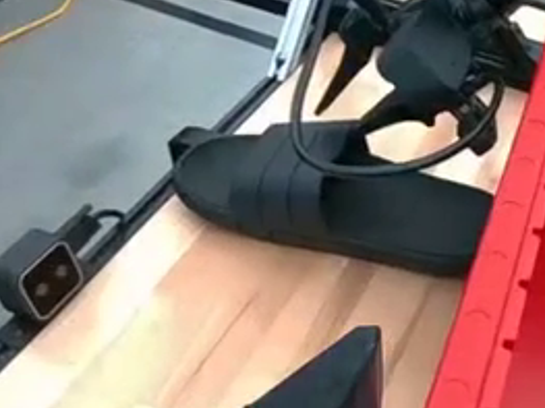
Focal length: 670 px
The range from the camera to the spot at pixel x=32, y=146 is 192 centimetres.
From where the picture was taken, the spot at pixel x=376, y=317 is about 49 centimetres away.
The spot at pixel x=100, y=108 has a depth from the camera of 202 centimetres.
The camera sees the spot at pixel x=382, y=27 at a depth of 48 centimetres.
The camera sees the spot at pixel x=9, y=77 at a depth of 213 centimetres.
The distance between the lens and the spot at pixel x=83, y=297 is 53 centimetres.
